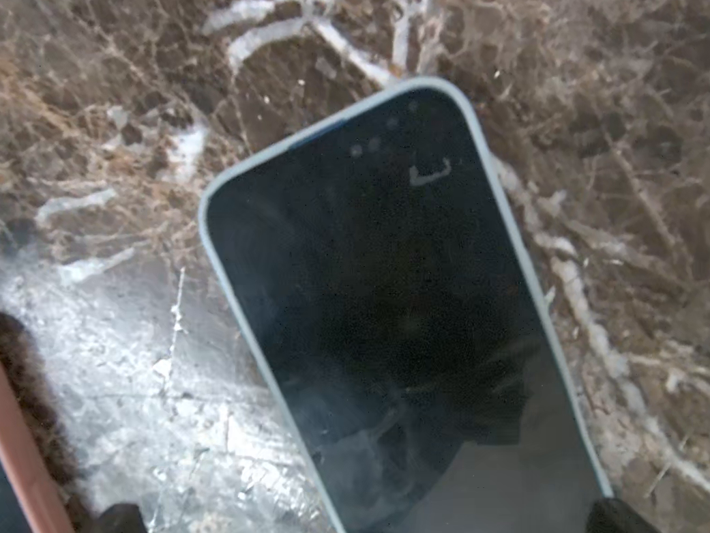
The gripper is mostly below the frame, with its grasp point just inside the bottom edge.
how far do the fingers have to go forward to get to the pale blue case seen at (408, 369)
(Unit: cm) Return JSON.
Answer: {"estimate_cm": 3.7}
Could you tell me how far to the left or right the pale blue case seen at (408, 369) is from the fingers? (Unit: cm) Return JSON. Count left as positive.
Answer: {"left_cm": -1.3}
